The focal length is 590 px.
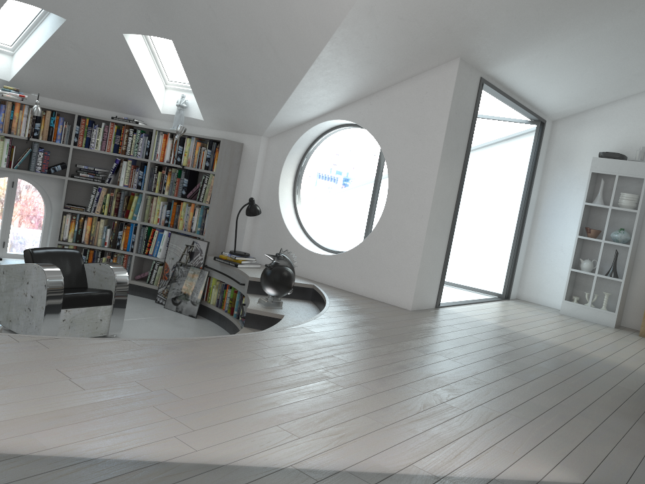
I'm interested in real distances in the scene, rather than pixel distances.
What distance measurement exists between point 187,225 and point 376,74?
9.61 ft

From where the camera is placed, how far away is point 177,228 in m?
7.10

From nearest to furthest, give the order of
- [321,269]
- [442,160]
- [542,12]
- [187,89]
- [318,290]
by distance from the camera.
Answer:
[542,12]
[442,160]
[318,290]
[321,269]
[187,89]

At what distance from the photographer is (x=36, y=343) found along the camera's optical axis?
2924 millimetres

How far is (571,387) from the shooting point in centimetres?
396

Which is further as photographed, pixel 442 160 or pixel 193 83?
pixel 193 83

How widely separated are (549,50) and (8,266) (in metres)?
5.35

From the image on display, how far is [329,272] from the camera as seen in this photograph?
6303 millimetres

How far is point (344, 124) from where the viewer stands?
259 inches

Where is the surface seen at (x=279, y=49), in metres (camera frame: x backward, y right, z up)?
(-5.24, -0.39, 1.73)

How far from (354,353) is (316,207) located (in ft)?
75.7

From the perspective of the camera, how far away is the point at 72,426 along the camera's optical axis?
2.15 meters

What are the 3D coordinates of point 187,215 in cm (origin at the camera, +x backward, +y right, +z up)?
(-701, -161, 31)

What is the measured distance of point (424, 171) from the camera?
5.66 metres

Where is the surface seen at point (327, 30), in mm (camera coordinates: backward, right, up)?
(-4715, 43, 1712)

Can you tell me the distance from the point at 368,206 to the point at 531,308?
18.9 meters

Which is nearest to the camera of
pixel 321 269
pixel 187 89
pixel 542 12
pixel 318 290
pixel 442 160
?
pixel 542 12

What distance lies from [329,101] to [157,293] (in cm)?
306

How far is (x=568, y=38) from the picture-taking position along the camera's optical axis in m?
5.41

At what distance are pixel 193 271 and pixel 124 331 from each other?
127cm

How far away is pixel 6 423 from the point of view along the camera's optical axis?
6.83 ft

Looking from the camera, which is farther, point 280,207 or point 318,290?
point 280,207

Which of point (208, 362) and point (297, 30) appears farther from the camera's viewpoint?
point (297, 30)
